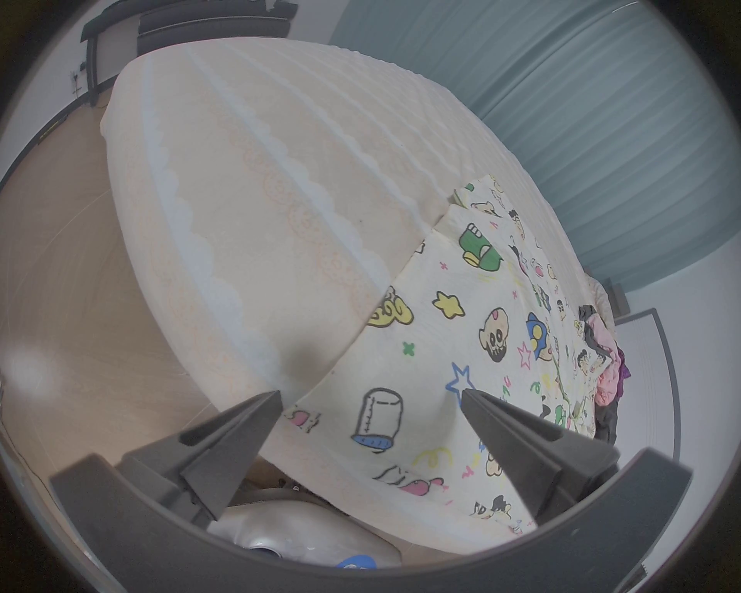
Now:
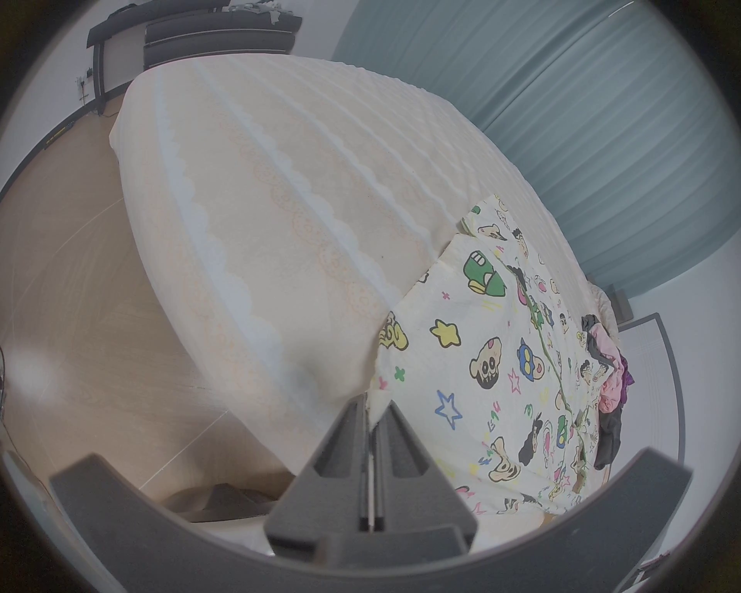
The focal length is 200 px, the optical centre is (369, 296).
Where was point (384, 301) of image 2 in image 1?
[360, 266]
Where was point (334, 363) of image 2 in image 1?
[298, 331]
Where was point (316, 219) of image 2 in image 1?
[289, 181]
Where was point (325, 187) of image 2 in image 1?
[303, 152]
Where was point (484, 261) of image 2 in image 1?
[480, 234]
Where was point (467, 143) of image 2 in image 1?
[463, 127]
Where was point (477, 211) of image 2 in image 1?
[471, 188]
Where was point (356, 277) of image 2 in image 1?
[329, 239]
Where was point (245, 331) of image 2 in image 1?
[203, 294]
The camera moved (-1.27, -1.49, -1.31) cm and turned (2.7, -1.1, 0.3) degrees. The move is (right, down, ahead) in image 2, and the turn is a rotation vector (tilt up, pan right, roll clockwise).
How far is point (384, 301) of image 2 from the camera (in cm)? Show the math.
Same point in image 1: (360, 266)
Lens distortion: small
Without the rotation = (360, 266) rotated by (-2.7, 1.1, -0.3) degrees = (364, 276)
Parallax in y = 276 - 301 = -25 px
Pixels from centre = 276 - 296 = -20 px
Depth = (focal length * move down - pixels from centre * move ahead) / parallax = (200 * (-1.49) - (-20) * (-1.31)) / (-25) = (-298 - 26.2) / (-25) = -324.2 / (-25) = 13.0 cm
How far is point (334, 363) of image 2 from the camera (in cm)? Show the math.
Same point in image 1: (298, 331)
Lens distortion: small
Without the rotation = (298, 331) rotated by (-2.7, 1.1, -0.3) degrees = (302, 341)
Parallax in x = 302 - 334 = -32 px
Pixels from centre = 302 - 369 = -67 px
Depth = (focal length * move right - pixels from centre * move ahead) / parallax = (200 * (-1.27) - (-67) * (-1.31)) / (-32) = (-254 - 87.77) / (-32) = -341.77 / (-32) = 10.7 cm
